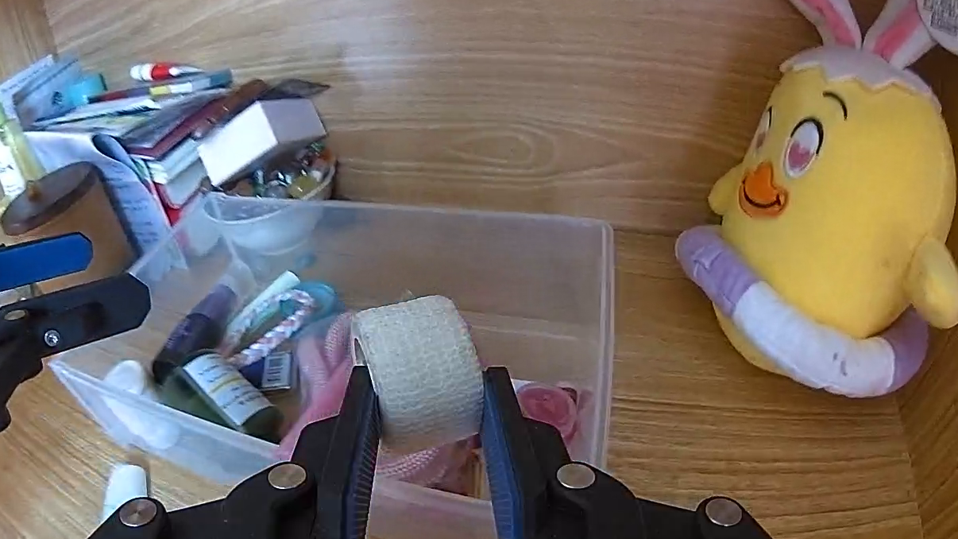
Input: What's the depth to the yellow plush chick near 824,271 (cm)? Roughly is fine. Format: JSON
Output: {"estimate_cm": 16}
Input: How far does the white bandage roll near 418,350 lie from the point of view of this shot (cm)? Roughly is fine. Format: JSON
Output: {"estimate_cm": 12}
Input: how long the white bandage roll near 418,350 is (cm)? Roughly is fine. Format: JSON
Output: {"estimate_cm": 4}
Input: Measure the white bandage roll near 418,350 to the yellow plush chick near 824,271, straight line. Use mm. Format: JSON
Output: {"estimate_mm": 181}
